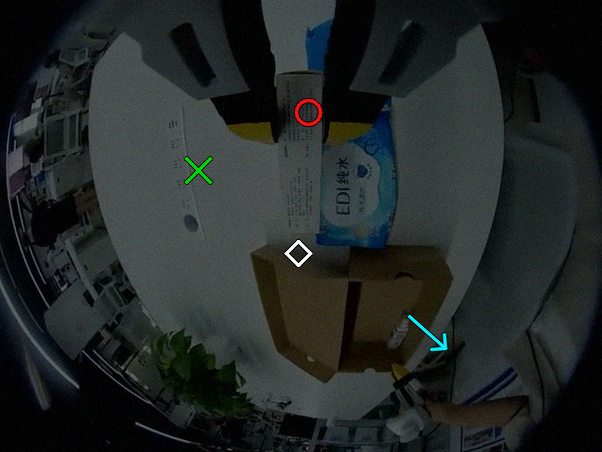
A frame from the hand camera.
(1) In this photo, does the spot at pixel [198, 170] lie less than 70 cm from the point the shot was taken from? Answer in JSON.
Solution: {"result": true}
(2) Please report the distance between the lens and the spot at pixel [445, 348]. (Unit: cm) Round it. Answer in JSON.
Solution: {"result_cm": 136}
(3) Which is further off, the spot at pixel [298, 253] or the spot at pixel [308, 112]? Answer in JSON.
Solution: {"result": "spot at pixel [298, 253]"}
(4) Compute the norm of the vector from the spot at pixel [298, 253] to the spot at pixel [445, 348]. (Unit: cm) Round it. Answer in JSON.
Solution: {"result_cm": 218}
